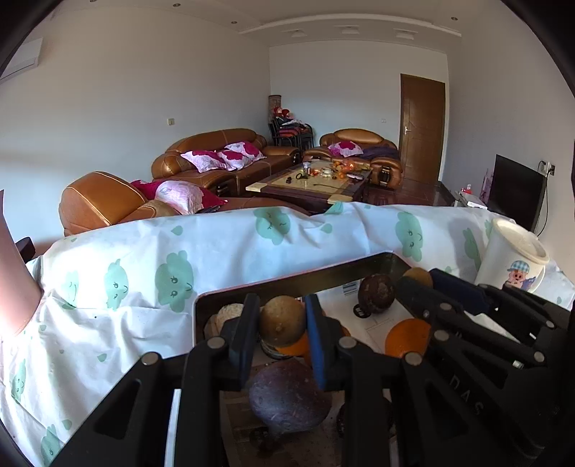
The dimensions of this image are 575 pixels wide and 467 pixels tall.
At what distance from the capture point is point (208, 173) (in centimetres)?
197.4

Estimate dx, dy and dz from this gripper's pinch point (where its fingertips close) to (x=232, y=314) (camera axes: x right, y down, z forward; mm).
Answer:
(-37, 18, 30)

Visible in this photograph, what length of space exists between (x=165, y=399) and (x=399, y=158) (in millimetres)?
3865

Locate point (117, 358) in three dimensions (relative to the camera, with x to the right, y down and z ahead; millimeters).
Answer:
(-157, 108, 146)

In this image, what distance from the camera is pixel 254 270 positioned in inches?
9.02

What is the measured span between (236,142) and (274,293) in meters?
3.172

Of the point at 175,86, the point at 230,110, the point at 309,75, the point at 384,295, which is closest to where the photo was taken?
the point at 384,295

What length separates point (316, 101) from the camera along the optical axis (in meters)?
3.566

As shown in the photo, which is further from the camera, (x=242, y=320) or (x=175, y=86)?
(x=175, y=86)

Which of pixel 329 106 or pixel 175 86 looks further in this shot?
pixel 329 106

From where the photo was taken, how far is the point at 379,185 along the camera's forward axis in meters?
2.928

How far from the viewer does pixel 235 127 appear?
3.237 m

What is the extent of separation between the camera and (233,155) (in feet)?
8.081

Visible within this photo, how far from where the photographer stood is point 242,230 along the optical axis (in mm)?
234

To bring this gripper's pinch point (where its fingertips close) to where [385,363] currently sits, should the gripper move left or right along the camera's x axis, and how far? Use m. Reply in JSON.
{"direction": "right", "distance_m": 0.040}

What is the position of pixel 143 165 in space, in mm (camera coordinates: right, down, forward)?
(-1573, -919, 2047)

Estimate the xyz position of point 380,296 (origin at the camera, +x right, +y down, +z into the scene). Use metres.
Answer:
(0.093, 0.047, 0.187)

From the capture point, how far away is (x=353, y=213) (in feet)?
0.820

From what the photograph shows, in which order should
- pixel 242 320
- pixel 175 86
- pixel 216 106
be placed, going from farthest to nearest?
pixel 216 106, pixel 175 86, pixel 242 320

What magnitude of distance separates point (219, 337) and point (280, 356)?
9.7 cm

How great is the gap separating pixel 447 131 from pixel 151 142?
4788mm

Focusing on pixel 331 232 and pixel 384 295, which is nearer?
pixel 384 295

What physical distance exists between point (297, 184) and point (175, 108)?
201.6 cm

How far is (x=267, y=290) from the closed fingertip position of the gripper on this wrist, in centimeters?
5.6

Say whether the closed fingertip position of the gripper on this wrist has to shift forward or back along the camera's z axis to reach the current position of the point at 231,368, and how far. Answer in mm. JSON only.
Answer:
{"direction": "back", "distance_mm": 61}

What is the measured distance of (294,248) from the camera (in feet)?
0.737

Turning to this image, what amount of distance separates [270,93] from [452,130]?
12.036 feet
